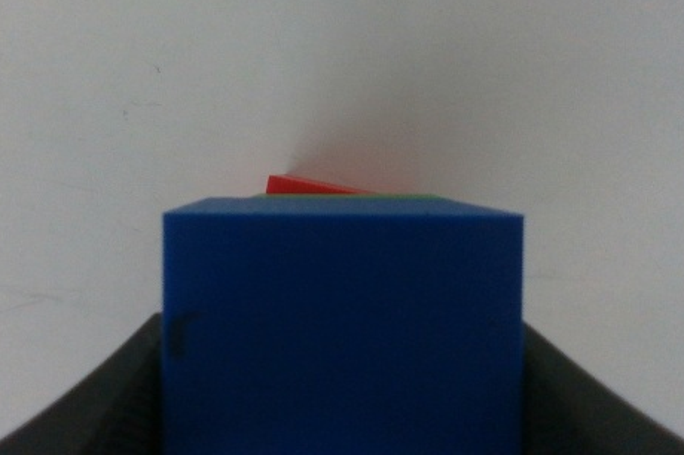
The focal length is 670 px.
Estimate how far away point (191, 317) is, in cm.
9.8
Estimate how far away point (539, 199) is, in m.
0.238
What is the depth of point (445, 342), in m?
0.099
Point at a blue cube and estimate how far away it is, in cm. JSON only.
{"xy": [344, 327], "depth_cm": 9.9}
